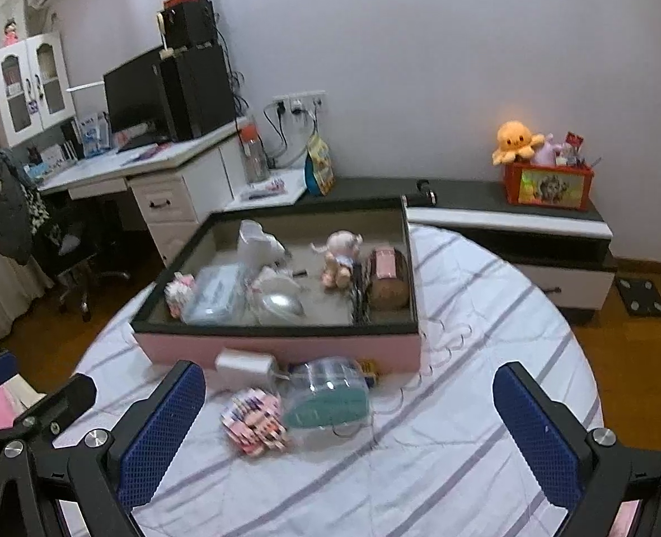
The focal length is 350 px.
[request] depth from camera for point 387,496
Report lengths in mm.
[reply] Point 387,496 sits about 198 mm away.
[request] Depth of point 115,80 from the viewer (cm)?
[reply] Close to 133.8 cm.
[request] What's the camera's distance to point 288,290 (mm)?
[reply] About 344 mm.
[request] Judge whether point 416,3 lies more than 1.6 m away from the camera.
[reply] No.
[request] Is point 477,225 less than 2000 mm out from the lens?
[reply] Yes.
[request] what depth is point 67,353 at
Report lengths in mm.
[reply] 1371 mm, roughly.
